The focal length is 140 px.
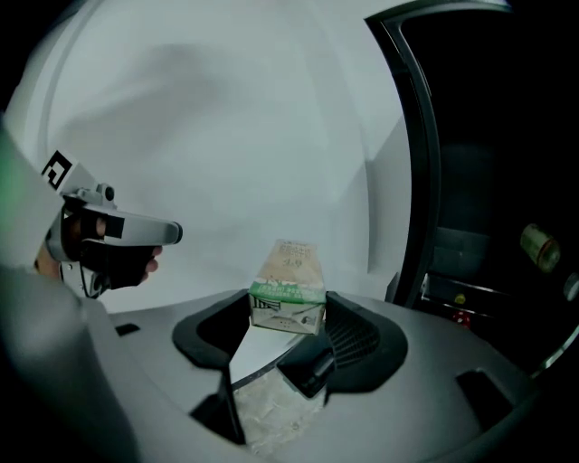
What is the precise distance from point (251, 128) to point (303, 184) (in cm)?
24.4

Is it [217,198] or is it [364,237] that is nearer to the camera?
[217,198]

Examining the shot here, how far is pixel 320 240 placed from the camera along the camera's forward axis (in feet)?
1.813

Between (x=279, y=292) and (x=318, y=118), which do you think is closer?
(x=279, y=292)

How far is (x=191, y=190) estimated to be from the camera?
0.276 m

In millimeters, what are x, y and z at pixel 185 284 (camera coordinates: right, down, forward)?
(-269, 147, 285)

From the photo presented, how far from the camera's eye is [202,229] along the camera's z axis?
0.990ft

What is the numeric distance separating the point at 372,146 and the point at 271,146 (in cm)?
35.8

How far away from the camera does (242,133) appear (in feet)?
1.053

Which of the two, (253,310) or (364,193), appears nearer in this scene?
(253,310)

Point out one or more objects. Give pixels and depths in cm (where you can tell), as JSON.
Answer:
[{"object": "small carton", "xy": [287, 288], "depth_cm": 8.6}, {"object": "open fridge", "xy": [479, 137]}]

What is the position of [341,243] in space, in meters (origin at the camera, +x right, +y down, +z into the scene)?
(0.234, 0.076, 0.597)

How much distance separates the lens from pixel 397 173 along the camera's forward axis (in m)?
0.379

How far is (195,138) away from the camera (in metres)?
0.257

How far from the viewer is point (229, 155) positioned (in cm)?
31.4

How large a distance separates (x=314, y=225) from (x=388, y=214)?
29.3cm

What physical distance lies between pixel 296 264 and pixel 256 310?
46 mm

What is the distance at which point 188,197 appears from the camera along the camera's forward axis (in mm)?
274
